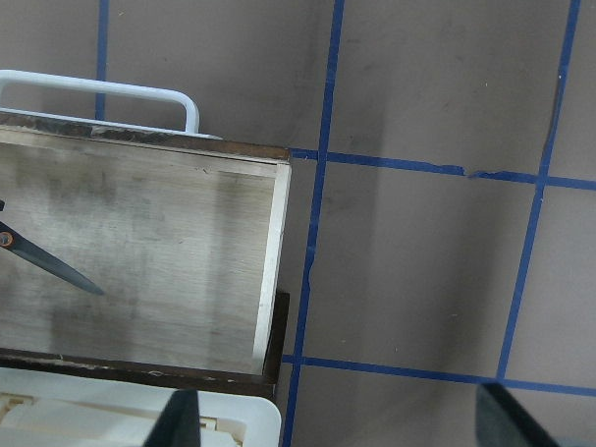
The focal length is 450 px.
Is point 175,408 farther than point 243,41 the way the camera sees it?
No

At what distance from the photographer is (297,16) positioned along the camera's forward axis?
47.2cm

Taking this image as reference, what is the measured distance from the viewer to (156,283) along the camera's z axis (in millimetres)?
402

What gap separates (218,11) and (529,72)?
33.2 cm

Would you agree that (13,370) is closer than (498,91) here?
Yes

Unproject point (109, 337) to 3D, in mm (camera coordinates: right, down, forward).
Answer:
(-169, 102, 408)

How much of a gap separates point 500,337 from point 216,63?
44.4 cm

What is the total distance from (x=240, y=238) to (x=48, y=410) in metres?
0.18

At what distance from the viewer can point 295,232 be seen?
1.678ft

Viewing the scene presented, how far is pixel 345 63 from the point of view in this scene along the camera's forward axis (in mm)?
478

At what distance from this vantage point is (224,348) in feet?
1.34

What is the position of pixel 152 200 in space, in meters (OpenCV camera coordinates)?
(-0.125, -0.019, 0.392)

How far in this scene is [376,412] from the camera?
21.48 inches

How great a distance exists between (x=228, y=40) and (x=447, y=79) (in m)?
0.23

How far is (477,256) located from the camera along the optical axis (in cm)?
50.8

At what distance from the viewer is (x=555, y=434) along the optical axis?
0.54 m

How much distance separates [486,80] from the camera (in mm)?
475

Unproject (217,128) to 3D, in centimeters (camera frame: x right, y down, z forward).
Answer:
(-8.8, -10.4, 49.6)

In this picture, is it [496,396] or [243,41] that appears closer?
[496,396]

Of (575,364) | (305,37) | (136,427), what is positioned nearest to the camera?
(136,427)

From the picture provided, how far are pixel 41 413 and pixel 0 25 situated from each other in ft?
1.37

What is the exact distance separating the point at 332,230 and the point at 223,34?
0.784ft

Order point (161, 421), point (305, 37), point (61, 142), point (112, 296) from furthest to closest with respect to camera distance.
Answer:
1. point (305, 37)
2. point (112, 296)
3. point (61, 142)
4. point (161, 421)
